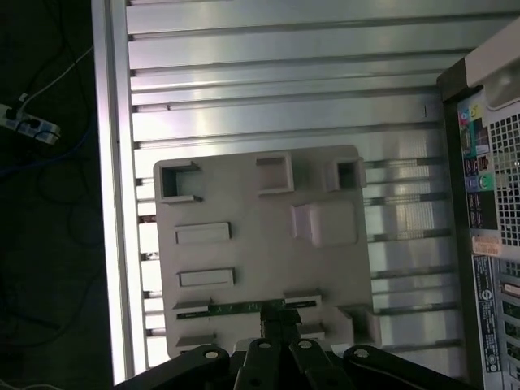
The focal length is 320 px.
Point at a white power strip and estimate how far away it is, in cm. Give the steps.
Position in the image: (47, 132)
Endpoints: (24, 134), (31, 115)
Size in the image = sqrt((31 - 24)**2 + (134 - 115)**2) = 20 px
Physical size ~ 7.2 cm
Distance = focal length * physical size / size in the image = 320 * 7.2 / 20 = 115.2 cm
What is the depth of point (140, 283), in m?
0.34
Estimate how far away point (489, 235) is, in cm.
30.3
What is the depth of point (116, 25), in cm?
34.9
